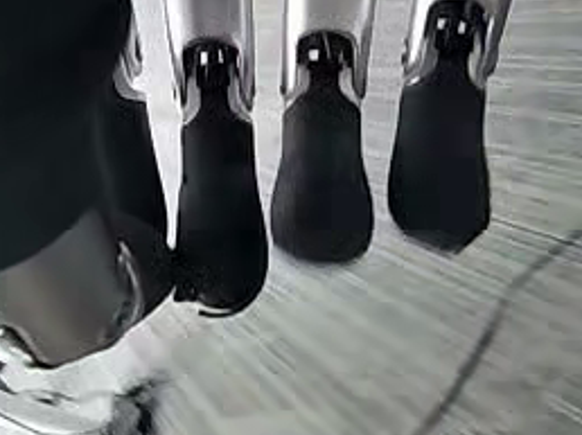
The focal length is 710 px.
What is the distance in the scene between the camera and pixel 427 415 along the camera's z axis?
849 mm

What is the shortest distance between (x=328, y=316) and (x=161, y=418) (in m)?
0.36

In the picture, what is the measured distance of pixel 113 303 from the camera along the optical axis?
0.334 feet

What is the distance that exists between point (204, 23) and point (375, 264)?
906mm

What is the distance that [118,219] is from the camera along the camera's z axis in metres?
0.09

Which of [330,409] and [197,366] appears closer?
[330,409]

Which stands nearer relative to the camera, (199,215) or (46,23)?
(46,23)

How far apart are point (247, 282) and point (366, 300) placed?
86.2 centimetres

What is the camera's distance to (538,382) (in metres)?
0.78

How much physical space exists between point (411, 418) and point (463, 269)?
0.620 feet

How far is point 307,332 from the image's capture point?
104.4 centimetres

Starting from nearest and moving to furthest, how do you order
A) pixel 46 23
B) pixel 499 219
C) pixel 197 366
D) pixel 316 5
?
pixel 46 23 < pixel 316 5 < pixel 499 219 < pixel 197 366

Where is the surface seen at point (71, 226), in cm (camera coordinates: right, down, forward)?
(-2.6, 0.1, 8.4)

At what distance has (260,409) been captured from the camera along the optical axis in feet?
3.42

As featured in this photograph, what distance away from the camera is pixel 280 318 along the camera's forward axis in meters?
1.10

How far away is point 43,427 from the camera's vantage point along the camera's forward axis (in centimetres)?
134.4

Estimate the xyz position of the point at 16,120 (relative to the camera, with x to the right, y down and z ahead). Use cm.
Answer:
(-2.6, -0.9, 6.6)

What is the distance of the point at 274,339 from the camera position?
3.582 feet

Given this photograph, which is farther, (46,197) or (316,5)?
(316,5)

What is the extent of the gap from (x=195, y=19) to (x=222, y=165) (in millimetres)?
30

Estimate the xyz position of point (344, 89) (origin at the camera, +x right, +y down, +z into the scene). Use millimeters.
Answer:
(11, -26, 141)

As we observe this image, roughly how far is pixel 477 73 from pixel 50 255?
0.09 metres

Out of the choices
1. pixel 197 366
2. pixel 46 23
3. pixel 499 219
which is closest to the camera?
pixel 46 23
